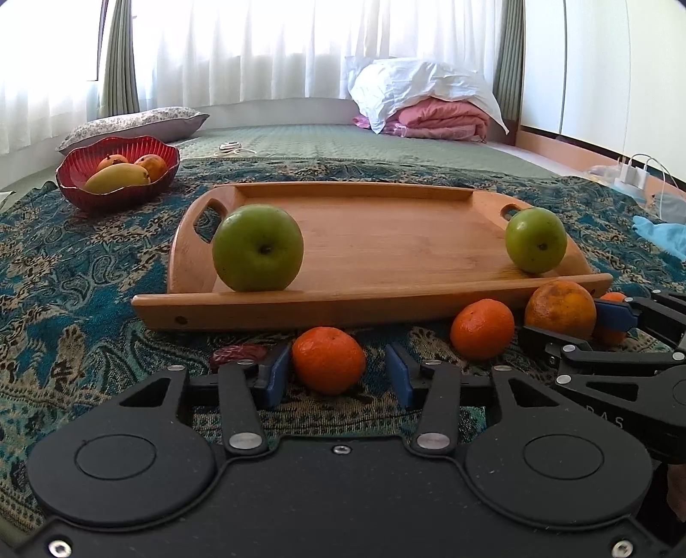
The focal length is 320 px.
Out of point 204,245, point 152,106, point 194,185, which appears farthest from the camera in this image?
point 152,106

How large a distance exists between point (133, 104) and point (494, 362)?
1872 mm

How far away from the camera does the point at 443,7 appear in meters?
1.296

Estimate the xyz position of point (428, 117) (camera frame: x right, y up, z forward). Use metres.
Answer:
(0.389, 0.673, 1.269)

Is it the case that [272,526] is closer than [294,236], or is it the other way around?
[272,526]

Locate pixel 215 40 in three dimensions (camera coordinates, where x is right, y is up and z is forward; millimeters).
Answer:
(-660, 1206, 1265)

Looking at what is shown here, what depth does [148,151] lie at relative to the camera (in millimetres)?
487

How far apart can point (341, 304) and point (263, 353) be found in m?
0.053

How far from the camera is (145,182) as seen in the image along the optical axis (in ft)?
1.272

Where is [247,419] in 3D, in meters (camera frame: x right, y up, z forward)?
(-0.022, -0.036, 0.068)

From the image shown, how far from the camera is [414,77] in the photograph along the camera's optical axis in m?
1.250

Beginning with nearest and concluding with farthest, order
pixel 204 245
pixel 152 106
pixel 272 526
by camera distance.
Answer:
pixel 272 526 → pixel 204 245 → pixel 152 106

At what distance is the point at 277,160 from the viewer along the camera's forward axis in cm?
63.5

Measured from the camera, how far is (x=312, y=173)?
0.519 metres

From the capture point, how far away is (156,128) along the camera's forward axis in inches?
41.86

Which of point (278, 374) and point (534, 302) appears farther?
point (534, 302)

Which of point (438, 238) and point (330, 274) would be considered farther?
point (438, 238)

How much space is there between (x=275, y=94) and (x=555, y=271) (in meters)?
1.634

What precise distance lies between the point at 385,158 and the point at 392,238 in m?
0.500

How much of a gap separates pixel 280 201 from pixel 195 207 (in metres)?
0.132

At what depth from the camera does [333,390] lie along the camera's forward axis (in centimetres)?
14.0

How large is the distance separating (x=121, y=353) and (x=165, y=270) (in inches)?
3.88

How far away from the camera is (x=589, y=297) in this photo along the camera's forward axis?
160 mm
